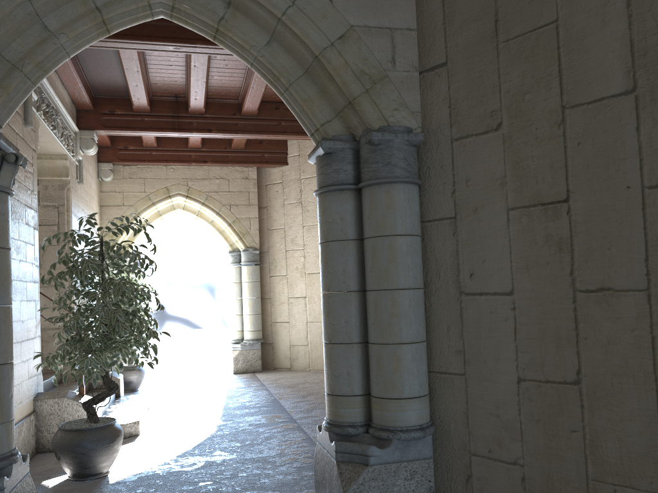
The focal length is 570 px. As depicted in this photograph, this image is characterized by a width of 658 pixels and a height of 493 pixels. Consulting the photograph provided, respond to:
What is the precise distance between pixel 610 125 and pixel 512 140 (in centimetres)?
38

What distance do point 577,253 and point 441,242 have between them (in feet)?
2.01

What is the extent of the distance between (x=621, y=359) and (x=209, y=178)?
6.83 metres

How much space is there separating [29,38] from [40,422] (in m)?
2.82

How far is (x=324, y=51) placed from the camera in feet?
7.96

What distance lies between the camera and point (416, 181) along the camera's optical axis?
8.13ft

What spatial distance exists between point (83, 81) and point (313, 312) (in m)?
4.04

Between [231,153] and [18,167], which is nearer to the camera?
[18,167]

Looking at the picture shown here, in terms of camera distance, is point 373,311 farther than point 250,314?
No

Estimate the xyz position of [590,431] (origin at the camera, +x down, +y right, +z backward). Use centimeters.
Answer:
(57, 94, -205)

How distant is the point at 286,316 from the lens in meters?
8.16

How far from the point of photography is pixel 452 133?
248cm

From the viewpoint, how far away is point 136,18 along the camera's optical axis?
2.47 m

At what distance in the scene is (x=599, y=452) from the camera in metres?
2.03

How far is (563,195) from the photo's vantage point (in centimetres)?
212

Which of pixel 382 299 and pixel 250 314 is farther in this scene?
pixel 250 314

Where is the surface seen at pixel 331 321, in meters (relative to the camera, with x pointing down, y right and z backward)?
(0.22, 0.01, -2.58)

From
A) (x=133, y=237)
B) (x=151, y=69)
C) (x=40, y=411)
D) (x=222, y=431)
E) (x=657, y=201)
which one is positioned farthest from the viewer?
(x=133, y=237)

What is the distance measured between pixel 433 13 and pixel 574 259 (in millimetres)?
1286

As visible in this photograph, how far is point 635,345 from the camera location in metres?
1.94

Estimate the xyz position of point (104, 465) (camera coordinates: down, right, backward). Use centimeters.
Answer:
(115, -135, -342)

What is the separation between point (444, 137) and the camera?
2.52 metres

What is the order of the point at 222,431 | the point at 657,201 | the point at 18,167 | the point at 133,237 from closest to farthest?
the point at 657,201
the point at 18,167
the point at 222,431
the point at 133,237
